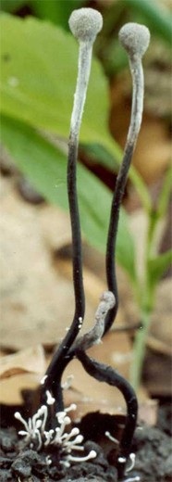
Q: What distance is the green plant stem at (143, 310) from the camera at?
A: 8.6 inches.
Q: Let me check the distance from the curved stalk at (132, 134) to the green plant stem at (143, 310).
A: 2.4 inches.
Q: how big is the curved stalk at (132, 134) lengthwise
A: 1.5 inches.
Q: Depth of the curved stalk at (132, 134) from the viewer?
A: 6.4 inches.
